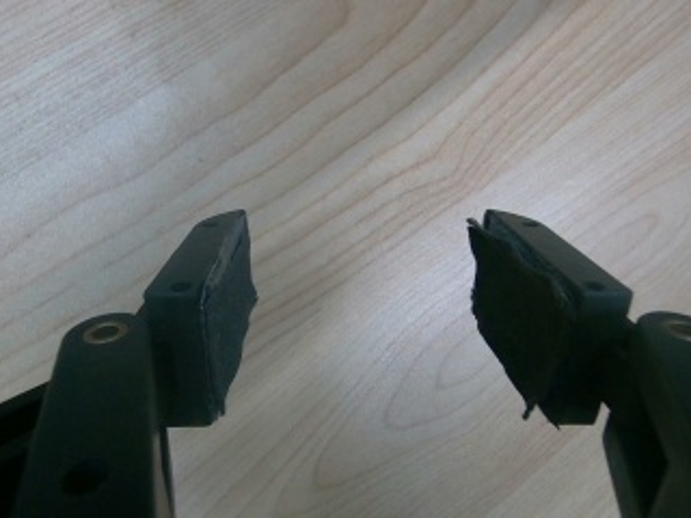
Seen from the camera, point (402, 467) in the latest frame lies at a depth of 154 mm.
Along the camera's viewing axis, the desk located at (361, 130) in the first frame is 156 mm out.
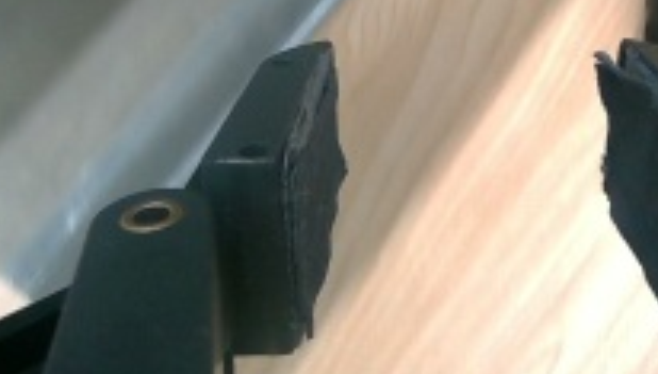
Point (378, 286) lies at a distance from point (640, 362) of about 114 mm.
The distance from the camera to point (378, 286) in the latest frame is 300 mm.
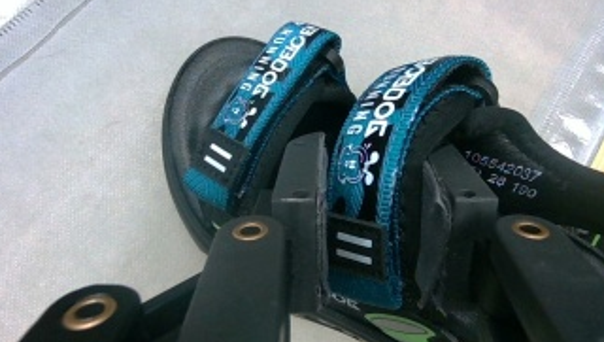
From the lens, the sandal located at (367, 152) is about 96 mm away.
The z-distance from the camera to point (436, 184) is 88 mm.
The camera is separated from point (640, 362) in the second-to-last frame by 282 mm.
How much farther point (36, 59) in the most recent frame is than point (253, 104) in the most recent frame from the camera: 66 mm.
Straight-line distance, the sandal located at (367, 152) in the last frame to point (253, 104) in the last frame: 39 mm.
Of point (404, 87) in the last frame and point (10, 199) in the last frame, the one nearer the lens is point (404, 87) in the last frame.
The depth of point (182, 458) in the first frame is 141 mm.
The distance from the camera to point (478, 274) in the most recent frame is 80 mm.
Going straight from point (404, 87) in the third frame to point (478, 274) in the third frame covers 47 mm.
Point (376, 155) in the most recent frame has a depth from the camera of 94 mm.
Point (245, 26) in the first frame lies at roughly 150 mm from the camera.
